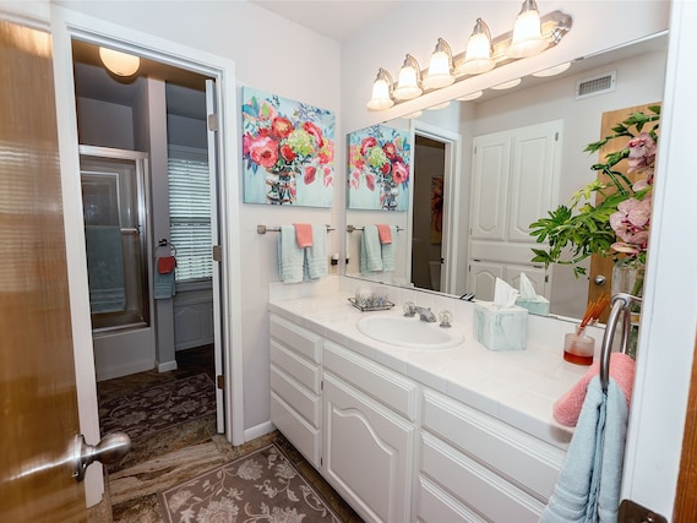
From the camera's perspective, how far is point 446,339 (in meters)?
1.45

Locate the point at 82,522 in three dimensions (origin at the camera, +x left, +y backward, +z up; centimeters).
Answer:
(45, -56, -44)

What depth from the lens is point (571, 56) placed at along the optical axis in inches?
47.4

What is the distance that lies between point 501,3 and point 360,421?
1.82 m

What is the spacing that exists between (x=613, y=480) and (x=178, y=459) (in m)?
2.06

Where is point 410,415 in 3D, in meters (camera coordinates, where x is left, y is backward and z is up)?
(-0.22, -1.14, -0.53)

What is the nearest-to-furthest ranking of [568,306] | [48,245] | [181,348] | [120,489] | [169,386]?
[48,245] < [568,306] < [120,489] < [169,386] < [181,348]

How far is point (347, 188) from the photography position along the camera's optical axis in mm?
2240

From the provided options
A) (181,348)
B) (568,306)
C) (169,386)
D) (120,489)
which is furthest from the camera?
(181,348)

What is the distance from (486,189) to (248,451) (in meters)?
1.93

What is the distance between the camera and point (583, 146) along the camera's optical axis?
1.21 m

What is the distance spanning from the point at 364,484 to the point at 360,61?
227 centimetres

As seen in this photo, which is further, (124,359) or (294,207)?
(124,359)

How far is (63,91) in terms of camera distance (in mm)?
1347

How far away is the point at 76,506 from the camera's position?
1.69ft

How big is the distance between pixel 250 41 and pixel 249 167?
693mm

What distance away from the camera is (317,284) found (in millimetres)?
2228

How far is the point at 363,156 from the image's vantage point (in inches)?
84.2

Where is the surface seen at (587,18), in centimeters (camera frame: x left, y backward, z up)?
(-83, -115, 85)

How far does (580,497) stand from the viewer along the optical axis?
591 millimetres

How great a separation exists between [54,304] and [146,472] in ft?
5.90

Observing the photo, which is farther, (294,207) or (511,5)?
(294,207)
